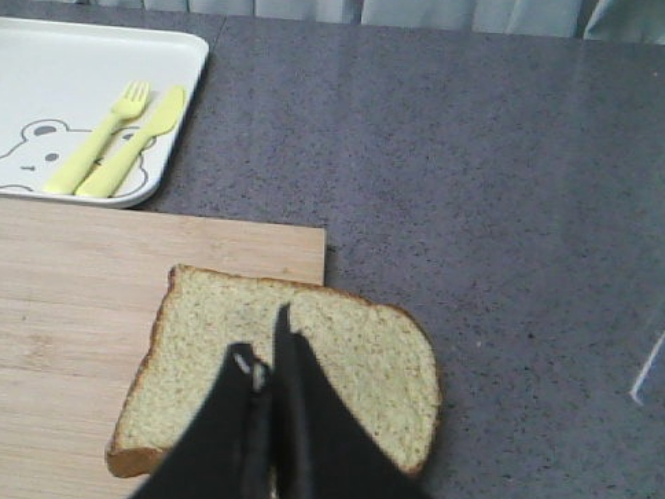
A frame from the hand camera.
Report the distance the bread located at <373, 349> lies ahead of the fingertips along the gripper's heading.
Approx. 7.6in

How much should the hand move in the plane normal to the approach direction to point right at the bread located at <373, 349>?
2.1in right / 4.5in down

